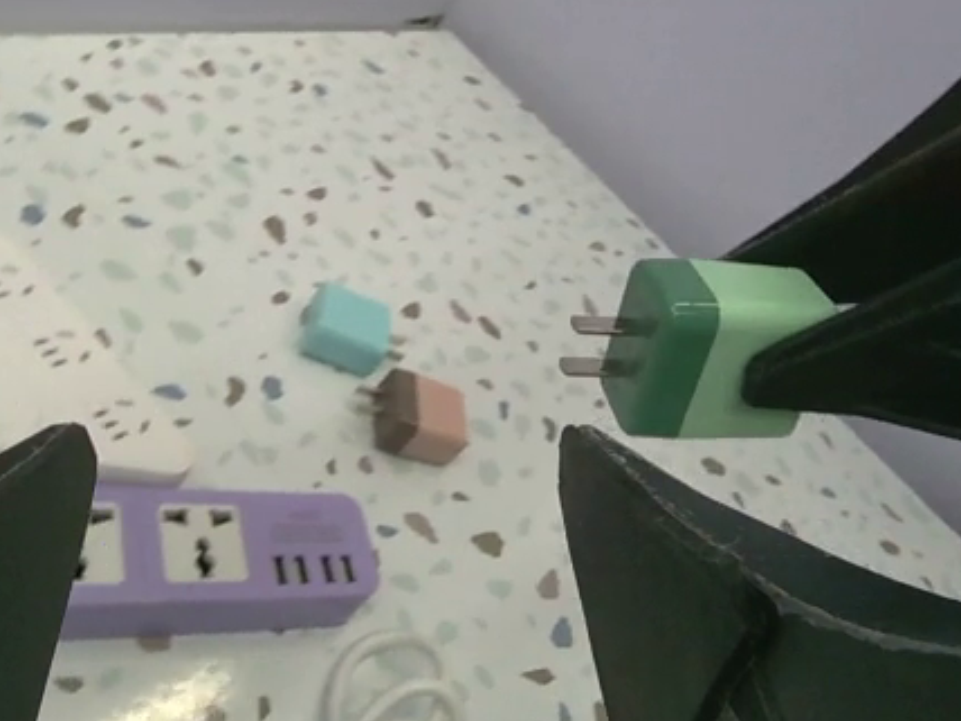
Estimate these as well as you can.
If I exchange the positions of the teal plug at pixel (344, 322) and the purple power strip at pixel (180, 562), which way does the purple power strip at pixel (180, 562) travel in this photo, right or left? Right
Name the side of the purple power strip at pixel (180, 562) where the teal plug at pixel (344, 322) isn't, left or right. Left
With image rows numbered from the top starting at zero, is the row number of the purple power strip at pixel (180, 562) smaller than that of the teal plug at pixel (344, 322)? No
